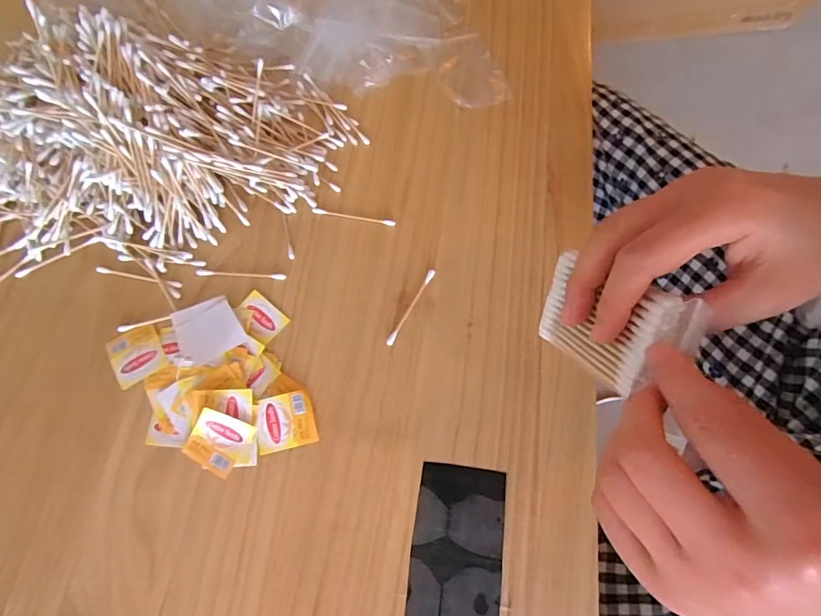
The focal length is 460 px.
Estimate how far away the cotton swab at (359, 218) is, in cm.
39.4
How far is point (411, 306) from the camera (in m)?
0.366
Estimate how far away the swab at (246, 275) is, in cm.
37.4
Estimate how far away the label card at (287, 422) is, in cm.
33.8
